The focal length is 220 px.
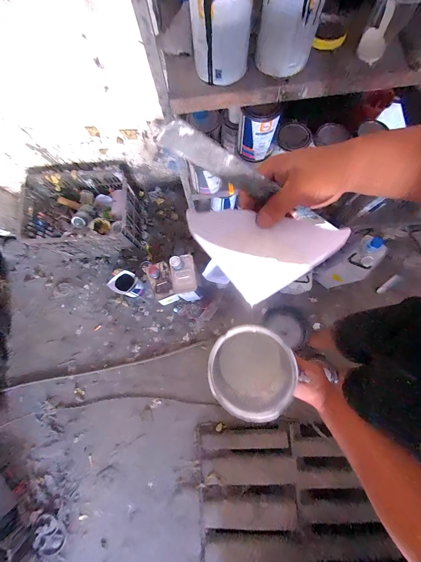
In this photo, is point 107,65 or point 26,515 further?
point 26,515

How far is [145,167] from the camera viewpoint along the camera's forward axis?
1.147 m

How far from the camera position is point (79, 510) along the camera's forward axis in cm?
104.7

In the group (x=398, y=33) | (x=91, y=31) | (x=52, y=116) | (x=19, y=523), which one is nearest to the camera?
(x=398, y=33)

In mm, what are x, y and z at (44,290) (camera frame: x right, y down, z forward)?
(-960, 55, 1267)

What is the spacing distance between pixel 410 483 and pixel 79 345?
1.351 m

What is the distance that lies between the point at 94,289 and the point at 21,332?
1.570 feet

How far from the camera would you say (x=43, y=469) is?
1101 millimetres

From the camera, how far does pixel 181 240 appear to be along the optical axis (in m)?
1.320

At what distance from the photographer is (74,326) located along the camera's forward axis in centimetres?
122.2

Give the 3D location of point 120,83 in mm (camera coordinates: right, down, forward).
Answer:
(-300, -653, 725)

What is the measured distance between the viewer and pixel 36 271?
4.253 feet

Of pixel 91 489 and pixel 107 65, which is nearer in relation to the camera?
pixel 107 65

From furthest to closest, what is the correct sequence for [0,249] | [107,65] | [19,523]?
[0,249] > [19,523] > [107,65]

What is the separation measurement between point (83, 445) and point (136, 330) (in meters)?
0.635

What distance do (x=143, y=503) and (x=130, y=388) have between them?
534mm

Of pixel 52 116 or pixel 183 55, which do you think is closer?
pixel 183 55

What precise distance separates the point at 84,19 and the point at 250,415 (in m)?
0.955

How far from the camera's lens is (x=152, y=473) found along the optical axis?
110.0cm

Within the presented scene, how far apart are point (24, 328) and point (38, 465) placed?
0.699 metres

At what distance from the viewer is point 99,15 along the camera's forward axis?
21.92 inches

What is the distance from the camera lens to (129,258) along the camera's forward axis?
4.104 ft

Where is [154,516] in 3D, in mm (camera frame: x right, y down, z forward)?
(-274, 1149, 1066)
